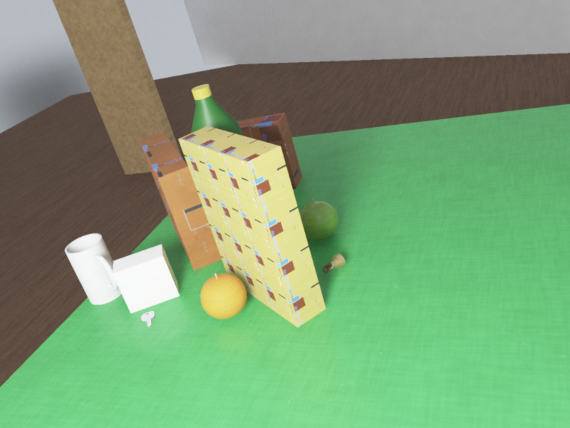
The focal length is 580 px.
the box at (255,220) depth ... 783 millimeters
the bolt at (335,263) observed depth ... 936 millimeters
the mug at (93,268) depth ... 1012 millimeters
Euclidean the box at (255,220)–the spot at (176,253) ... 407 millimeters
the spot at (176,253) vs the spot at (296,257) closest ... the spot at (296,257)
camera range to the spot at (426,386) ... 680 millimeters
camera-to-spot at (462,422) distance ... 623 millimeters
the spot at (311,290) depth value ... 835 millimeters
